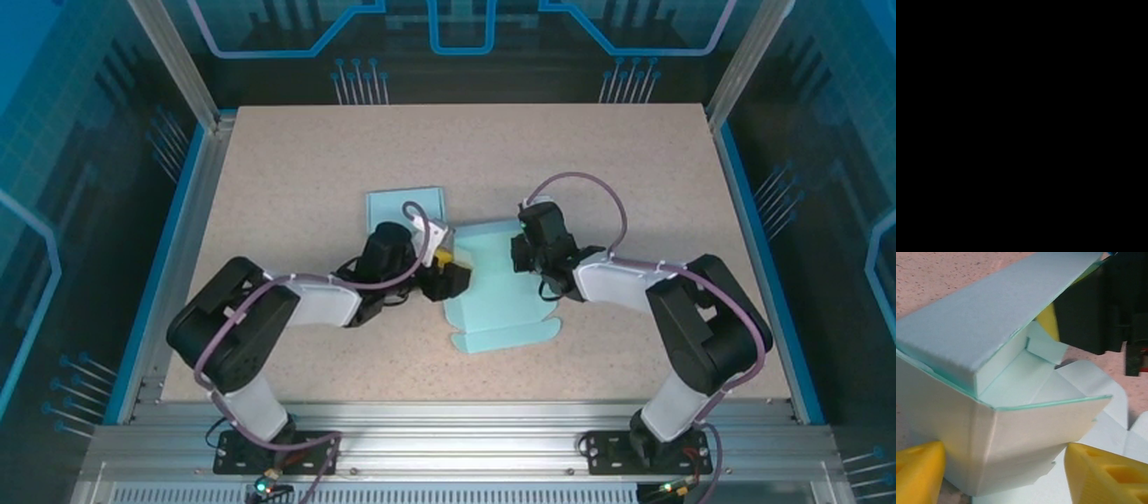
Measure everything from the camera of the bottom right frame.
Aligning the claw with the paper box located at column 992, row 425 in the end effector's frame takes 0.00 m left and 0.03 m up.
